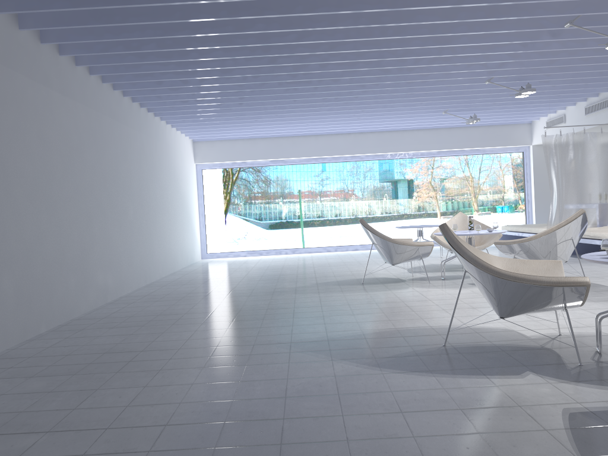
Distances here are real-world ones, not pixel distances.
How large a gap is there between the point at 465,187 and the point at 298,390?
1101 cm

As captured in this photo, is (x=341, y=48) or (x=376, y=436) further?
(x=341, y=48)

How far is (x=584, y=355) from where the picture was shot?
290 cm

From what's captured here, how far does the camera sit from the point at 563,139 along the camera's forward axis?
26.6 feet

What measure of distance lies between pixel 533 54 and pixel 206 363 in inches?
199

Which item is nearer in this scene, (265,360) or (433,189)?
(265,360)

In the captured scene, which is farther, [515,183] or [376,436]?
[515,183]

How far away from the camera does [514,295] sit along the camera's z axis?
2.79m

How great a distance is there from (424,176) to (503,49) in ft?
23.5

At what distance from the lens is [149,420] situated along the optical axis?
2300 mm

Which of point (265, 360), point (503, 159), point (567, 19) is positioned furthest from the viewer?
point (503, 159)

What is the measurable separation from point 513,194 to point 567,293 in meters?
10.7

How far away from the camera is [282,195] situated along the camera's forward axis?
12700 mm

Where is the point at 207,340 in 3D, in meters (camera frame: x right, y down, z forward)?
(-0.68, 0.80, 3.73)

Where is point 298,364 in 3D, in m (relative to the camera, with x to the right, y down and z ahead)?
(-0.03, 0.78, 3.01)

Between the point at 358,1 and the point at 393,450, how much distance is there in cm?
350

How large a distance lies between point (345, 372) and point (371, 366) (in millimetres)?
177

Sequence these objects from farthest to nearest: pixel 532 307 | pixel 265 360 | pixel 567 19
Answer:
pixel 567 19
pixel 265 360
pixel 532 307

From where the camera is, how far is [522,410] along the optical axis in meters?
2.18

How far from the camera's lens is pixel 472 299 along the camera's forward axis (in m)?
4.75

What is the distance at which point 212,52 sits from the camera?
17.3 ft

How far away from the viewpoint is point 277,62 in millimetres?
5608

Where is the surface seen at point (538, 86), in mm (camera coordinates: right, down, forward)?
(3287, -1987, 7389)
